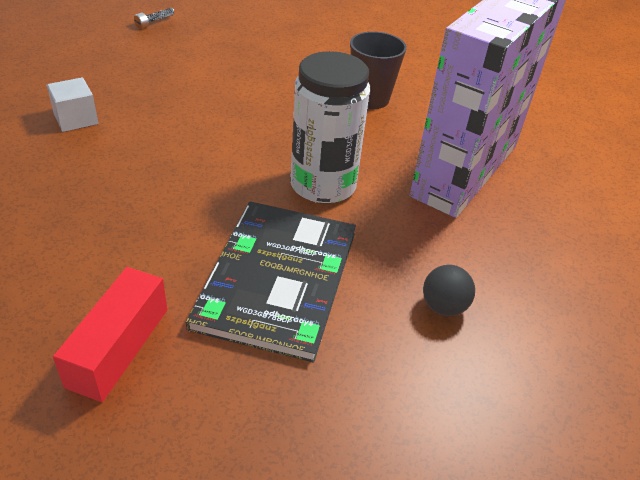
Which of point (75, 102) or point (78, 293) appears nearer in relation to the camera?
point (78, 293)

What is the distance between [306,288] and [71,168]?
0.325 m

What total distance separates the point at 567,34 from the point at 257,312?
803 mm

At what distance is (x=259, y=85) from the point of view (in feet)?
2.924

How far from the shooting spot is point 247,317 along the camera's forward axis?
0.575 metres

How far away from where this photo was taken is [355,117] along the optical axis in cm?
64.3

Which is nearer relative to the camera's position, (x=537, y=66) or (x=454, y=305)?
(x=454, y=305)

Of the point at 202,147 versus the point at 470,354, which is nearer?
the point at 470,354

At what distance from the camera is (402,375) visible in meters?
0.558

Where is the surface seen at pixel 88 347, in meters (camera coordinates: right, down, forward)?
(-0.182, 0.084, 0.503)

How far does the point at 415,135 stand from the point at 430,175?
0.142m

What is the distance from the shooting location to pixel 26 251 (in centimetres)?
63.3

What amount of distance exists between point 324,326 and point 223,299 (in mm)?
96

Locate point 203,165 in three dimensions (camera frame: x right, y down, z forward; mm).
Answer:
(-137, -87, 752)

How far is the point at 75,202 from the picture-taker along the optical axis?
0.690 metres

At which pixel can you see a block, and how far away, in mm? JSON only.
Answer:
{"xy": [72, 104], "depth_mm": 762}

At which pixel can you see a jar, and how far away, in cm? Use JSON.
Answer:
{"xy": [328, 125], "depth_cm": 63.9}

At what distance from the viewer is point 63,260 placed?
2.060 feet

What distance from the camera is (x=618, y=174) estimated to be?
0.798m
